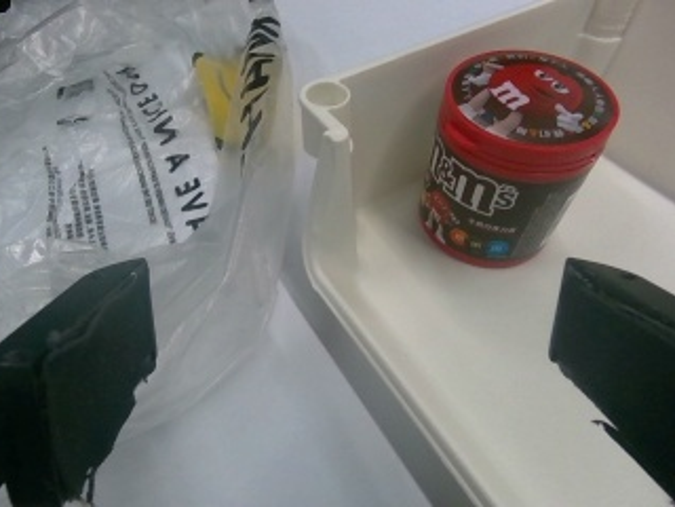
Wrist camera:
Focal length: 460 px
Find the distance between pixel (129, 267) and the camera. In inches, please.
~3.4 in
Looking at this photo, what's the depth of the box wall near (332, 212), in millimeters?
~175 mm
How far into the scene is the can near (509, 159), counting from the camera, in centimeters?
~16.8 cm
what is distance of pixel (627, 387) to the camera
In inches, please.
~3.0 in
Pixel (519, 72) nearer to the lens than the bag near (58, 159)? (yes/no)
Yes
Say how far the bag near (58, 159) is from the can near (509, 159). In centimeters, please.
~24.1 cm
